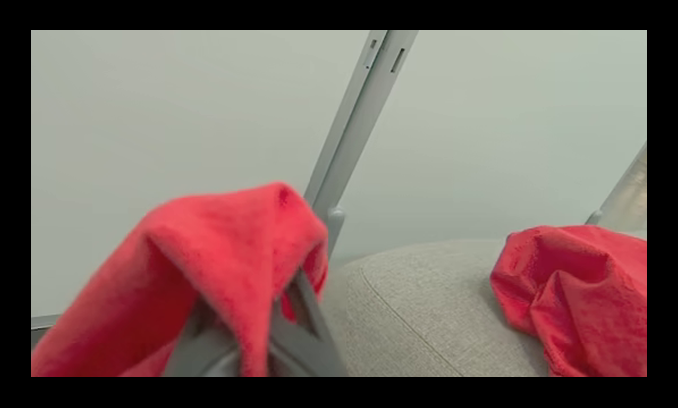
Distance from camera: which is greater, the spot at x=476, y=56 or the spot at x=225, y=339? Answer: The spot at x=476, y=56, by depth.
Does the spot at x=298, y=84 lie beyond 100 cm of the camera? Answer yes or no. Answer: No
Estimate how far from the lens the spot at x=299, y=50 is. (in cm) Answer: That's 67.9 cm.
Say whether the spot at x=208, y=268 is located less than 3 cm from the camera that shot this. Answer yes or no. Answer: No
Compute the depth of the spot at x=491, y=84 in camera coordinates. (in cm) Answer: 96.0 cm from the camera.
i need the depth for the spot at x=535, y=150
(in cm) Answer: Roughly 117.8 cm from the viewpoint.
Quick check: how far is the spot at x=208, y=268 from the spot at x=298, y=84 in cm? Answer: Looks like 64.8 cm.
